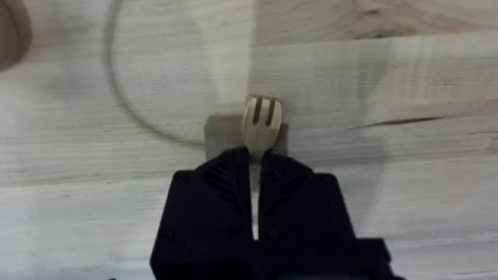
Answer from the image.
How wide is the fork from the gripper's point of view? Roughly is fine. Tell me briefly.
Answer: The fork: about 1 in.
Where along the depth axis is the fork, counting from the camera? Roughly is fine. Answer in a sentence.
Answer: It's about 8 in away.
